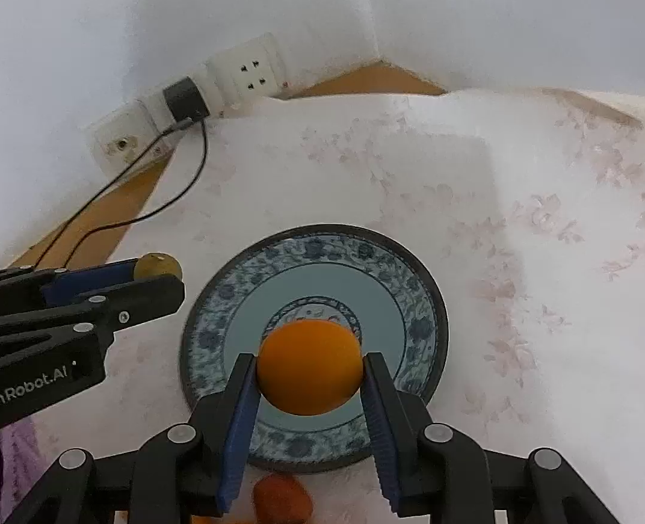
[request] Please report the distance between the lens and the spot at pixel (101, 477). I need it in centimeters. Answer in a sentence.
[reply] The estimated depth of the spot at pixel (101, 477) from the camera is 6.1 cm.
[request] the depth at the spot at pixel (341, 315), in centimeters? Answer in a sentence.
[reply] Along the camera's viewing axis, the spot at pixel (341, 315) is 24.6 cm out.
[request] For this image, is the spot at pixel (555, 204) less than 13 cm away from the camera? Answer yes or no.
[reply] No.
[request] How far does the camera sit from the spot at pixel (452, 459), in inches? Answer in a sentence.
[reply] The spot at pixel (452, 459) is at a depth of 2.6 in.
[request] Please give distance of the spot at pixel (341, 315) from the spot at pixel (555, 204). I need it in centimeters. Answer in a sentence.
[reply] The spot at pixel (555, 204) lies at a distance from the spot at pixel (341, 315) of about 20.4 cm.
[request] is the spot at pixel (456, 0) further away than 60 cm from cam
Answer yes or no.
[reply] No.
